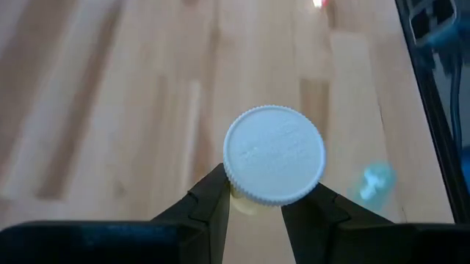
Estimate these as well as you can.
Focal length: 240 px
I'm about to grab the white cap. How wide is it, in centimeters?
2.9
